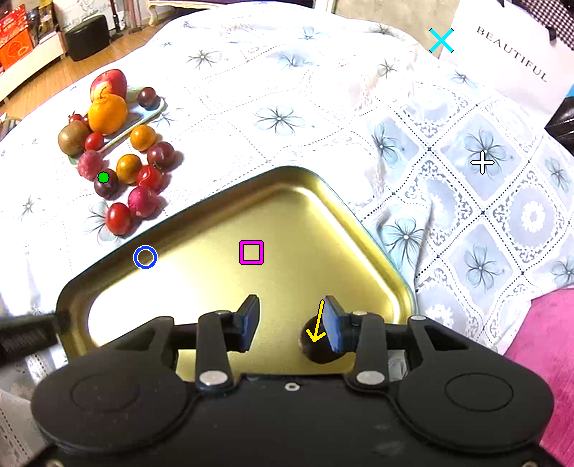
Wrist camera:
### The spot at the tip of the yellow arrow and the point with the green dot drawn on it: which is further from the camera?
point with the green dot drawn on it

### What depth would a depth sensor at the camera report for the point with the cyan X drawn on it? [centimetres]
43.1

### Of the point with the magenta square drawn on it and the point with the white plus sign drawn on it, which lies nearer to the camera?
point with the magenta square drawn on it

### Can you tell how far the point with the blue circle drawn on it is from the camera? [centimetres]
22.5

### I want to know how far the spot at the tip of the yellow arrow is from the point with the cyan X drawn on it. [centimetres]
67.3

